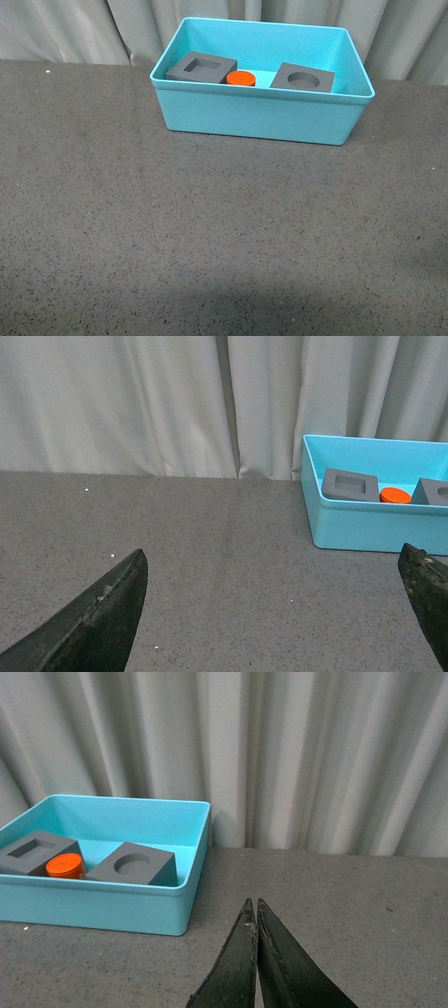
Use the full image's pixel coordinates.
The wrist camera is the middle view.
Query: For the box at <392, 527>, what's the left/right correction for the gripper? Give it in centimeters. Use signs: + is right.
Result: 21.6
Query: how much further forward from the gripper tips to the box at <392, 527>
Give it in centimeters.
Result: 28.8
